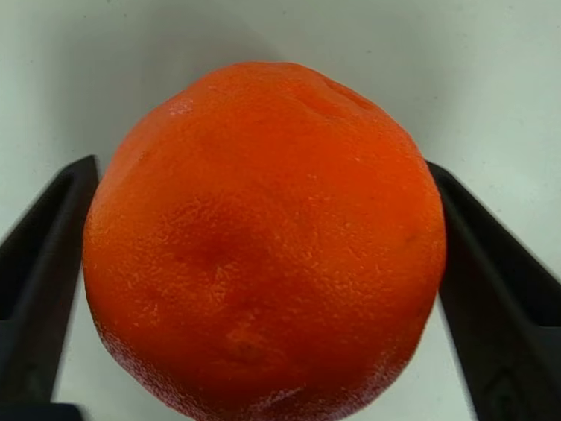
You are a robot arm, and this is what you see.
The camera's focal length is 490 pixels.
Please compute the straight-line distance between the orange located at (264, 243) and the point at (264, 133). Give it in inches.
0.6 inches.
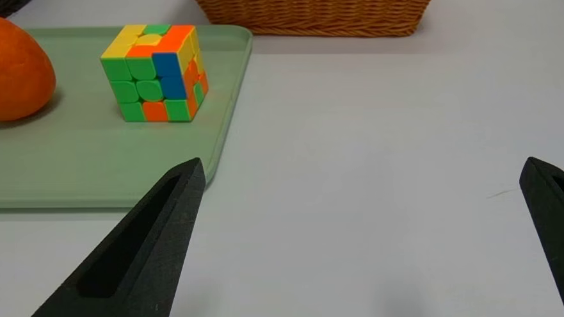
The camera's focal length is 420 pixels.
Please compute the straight-line distance between the cube located at (155, 73) and the point at (381, 168).
A. 6.9 inches
B. 36.8 inches
C. 21.1 inches
D. 12.1 inches
A. 6.9 inches
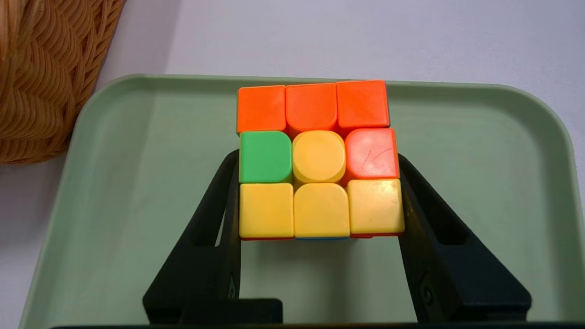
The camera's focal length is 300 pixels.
Please compute the straight-line distance between the cube located at (319, 156) and the point at (553, 256).
A. 2.8 inches
B. 5.2 inches
B. 5.2 inches
